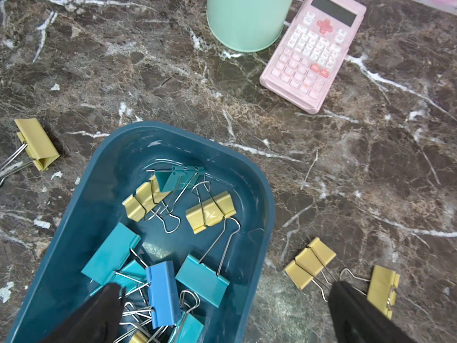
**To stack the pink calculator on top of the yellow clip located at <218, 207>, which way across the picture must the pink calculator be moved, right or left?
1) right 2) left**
2) left

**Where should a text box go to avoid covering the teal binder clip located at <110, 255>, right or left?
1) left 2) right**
2) right

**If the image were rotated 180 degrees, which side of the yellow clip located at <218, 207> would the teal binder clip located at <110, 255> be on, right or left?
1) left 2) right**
2) right

